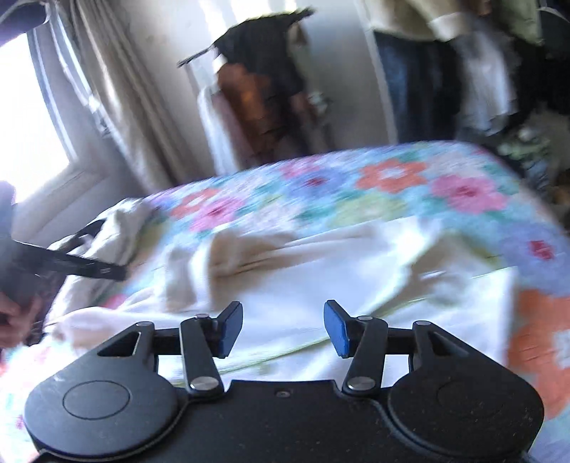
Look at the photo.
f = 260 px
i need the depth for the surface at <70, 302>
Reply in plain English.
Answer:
The depth is 44.7 centimeters.
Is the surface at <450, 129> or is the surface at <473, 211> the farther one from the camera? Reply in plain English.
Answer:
the surface at <450, 129>
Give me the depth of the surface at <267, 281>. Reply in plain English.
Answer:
Somewhere near 38.3 centimeters.
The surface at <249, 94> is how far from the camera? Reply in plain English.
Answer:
The camera is 96.6 centimeters from the surface at <249, 94>.
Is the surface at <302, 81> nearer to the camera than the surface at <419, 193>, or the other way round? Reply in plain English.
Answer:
Going with the surface at <419, 193>.
